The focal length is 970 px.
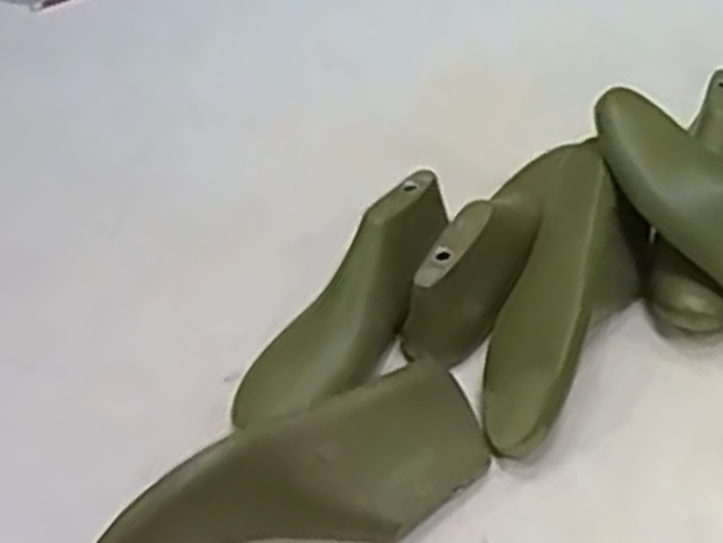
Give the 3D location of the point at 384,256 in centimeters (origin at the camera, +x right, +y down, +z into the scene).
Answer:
(1.9, -1.2, 78.2)

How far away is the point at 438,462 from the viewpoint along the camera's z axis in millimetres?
680

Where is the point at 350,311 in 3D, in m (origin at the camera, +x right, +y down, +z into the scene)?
(-0.008, 0.032, 0.771)

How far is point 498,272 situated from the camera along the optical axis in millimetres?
765

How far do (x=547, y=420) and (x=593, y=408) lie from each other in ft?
0.211

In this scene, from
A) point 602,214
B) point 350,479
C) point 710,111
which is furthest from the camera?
point 710,111

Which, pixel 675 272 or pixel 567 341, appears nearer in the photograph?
pixel 567 341

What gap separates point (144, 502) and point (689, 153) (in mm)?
472

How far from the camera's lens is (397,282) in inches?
30.88

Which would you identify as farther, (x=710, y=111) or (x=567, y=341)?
(x=710, y=111)

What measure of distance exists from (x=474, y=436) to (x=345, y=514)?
4.52 inches

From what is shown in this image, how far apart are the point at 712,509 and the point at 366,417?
0.809 feet

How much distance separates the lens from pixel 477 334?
2.508ft

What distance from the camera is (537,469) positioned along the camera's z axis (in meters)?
0.695

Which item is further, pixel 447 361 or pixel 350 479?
pixel 447 361

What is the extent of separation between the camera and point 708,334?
75.8 centimetres

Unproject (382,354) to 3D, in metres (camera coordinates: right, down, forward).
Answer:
(0.017, 0.067, 0.781)

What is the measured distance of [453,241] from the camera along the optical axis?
2.459 feet

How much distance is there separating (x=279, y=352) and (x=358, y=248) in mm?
105

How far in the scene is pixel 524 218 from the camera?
0.774m

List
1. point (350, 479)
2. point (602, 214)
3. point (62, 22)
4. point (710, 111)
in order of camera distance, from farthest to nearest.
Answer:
point (62, 22), point (710, 111), point (602, 214), point (350, 479)

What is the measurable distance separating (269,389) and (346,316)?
8.3cm

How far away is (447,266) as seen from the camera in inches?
29.01
